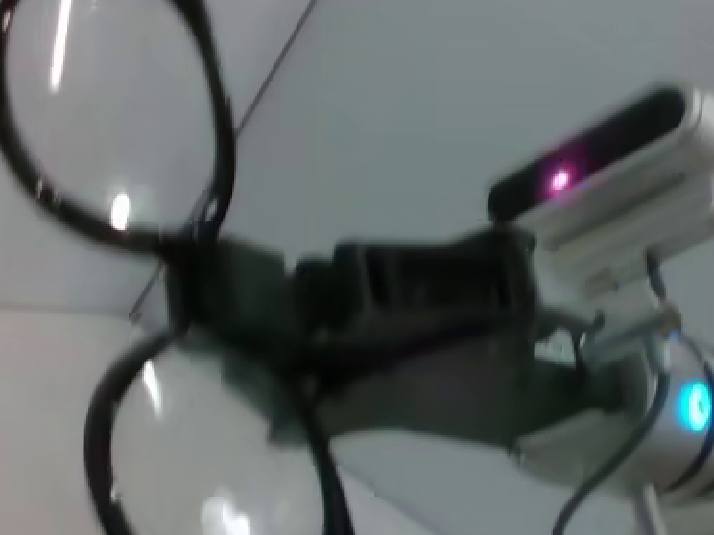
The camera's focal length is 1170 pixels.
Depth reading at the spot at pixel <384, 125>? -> 82.3 centimetres
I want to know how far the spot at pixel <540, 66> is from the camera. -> 79.0 centimetres
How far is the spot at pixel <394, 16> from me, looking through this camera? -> 82.4 centimetres
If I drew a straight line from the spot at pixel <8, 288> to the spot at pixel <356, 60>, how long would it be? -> 28.5 centimetres
